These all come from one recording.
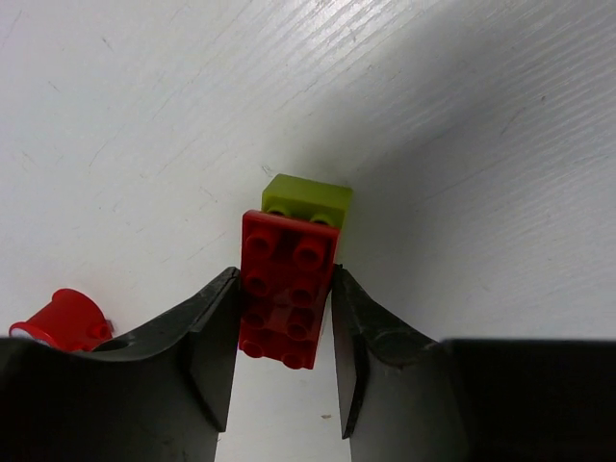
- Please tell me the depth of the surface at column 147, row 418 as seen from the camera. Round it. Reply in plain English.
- The surface at column 147, row 418 sits about 6 cm away.
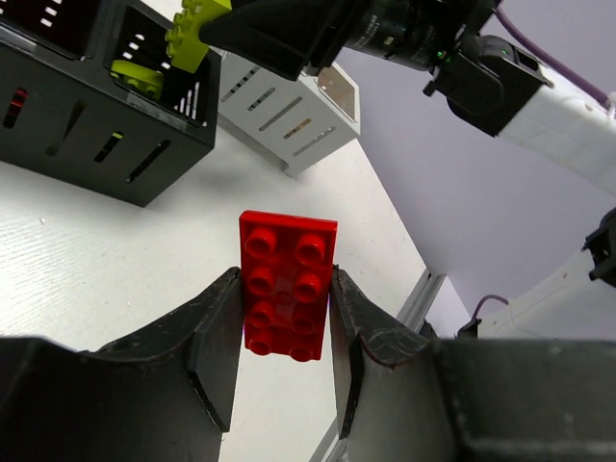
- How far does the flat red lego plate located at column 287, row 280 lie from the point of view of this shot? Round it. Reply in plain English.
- Close to 13 cm.
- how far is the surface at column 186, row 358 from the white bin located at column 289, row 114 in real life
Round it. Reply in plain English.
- About 44 cm apart.
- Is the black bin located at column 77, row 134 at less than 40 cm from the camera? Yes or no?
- Yes
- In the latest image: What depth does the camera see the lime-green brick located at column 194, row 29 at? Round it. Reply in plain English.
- Its depth is about 27 cm.
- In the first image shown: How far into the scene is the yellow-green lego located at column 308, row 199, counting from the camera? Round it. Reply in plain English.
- It's about 13 cm away.
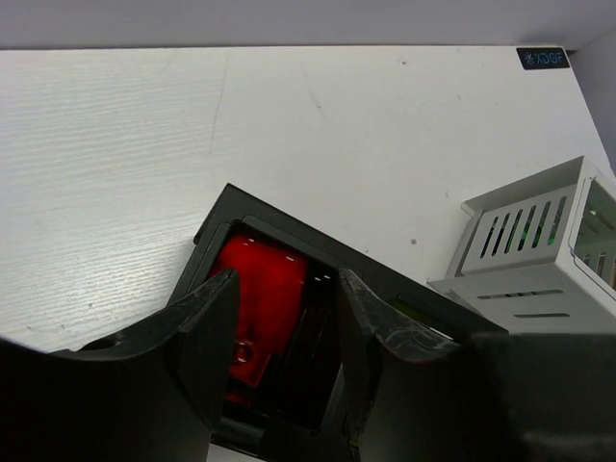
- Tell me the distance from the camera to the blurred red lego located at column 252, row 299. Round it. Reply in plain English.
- 18 cm.
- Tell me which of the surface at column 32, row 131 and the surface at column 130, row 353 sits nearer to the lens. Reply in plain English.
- The surface at column 130, row 353 is closest.
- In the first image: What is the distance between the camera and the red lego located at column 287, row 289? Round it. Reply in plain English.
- Roughly 13 cm.
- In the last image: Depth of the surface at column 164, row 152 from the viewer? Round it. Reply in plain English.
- The camera is 30 cm from the surface at column 164, row 152.
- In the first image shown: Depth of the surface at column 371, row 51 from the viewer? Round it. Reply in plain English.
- I'd say 12 cm.
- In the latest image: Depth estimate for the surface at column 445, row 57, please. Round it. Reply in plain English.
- I'd say 45 cm.
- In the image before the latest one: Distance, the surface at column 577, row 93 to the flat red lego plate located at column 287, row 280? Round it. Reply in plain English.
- Somewhere around 33 cm.
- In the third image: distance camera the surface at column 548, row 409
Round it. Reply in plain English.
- It's roughly 3 cm from the lens.
